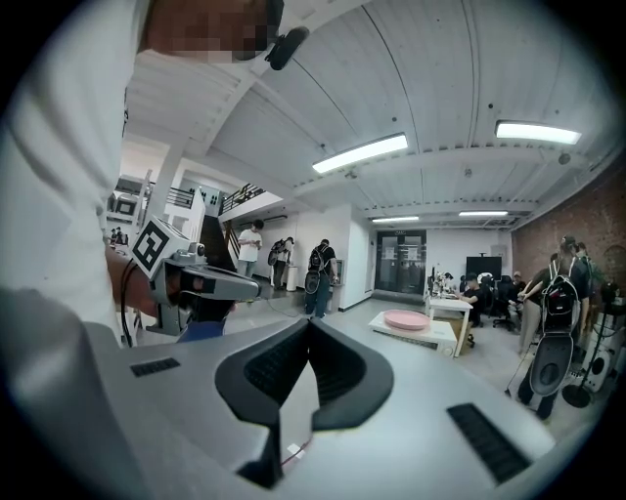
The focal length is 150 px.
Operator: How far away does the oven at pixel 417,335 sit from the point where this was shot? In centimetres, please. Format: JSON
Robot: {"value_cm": 53}
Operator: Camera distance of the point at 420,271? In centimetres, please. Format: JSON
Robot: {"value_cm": 463}
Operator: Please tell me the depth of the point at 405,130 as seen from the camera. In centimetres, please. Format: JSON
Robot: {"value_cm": 140}
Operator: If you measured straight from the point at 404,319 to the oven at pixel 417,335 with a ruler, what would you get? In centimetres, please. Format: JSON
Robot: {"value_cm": 19}
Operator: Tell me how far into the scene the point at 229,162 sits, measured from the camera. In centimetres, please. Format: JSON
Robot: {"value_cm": 217}
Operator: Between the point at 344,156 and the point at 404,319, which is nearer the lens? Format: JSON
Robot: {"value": "point at 404,319"}
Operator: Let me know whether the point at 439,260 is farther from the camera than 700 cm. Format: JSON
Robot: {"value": false}
